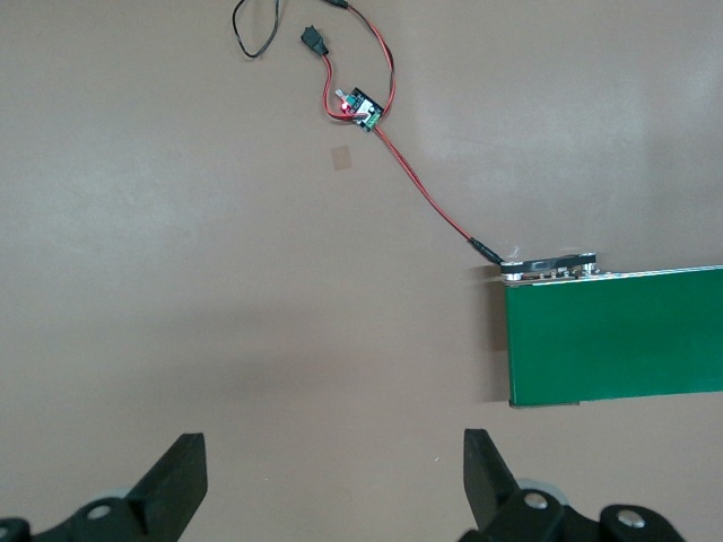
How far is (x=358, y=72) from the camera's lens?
55.9 cm

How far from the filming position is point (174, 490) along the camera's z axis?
0.125 metres

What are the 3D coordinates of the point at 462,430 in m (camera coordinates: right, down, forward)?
(0.136, 0.217, 0.610)

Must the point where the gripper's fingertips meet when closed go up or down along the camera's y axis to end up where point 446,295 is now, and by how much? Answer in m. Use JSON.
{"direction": "up", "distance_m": 0.036}

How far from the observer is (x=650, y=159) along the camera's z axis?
0.552 m

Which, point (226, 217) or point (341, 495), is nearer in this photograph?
point (226, 217)

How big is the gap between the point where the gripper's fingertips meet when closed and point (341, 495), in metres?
0.534

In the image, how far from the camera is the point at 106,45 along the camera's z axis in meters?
0.570

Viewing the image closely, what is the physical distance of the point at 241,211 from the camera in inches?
23.20

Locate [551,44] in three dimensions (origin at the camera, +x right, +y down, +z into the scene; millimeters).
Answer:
(233, -289, 542)

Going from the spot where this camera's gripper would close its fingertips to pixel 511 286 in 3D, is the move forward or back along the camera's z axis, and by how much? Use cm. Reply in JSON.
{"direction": "forward", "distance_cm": 35.2}

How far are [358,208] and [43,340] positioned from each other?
0.494 meters

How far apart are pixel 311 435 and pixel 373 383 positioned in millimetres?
119

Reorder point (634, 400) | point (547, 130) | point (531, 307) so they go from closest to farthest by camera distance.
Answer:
point (531, 307) → point (547, 130) → point (634, 400)

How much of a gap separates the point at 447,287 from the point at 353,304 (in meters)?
0.130

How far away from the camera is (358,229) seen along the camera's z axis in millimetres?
584

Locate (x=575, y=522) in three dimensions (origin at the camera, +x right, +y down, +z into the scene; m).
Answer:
(0.050, 0.058, 0.103)

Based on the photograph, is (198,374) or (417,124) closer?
(417,124)

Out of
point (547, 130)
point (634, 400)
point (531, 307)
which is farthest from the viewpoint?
point (634, 400)

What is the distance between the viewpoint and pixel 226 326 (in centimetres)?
61.0

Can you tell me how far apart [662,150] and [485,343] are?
33.3 cm

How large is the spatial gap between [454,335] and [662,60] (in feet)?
1.413

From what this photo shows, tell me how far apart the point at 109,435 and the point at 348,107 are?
580 mm

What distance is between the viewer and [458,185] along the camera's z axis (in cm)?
57.0

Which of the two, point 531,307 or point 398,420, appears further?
point 398,420

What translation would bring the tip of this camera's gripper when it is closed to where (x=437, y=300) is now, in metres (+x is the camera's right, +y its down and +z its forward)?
(0.108, -0.029, 0.426)

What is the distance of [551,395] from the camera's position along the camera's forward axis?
0.525 meters
